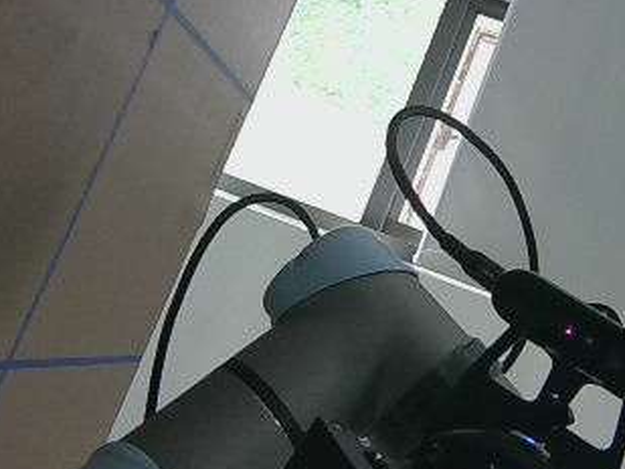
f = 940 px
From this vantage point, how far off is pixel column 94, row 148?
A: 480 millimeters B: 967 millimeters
B: 967 millimeters
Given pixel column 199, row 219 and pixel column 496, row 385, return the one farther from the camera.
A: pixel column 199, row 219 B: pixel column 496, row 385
A: pixel column 199, row 219
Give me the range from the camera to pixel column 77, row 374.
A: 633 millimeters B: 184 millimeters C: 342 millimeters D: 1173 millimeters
D: 1173 millimeters
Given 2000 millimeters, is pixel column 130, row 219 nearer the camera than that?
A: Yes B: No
A: Yes
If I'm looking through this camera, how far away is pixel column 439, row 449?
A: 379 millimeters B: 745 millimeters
A: 379 millimeters
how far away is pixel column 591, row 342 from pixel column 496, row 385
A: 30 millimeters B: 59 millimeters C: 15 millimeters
B: 59 millimeters
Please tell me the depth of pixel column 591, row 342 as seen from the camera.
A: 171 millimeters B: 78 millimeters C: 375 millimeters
C: 375 millimeters
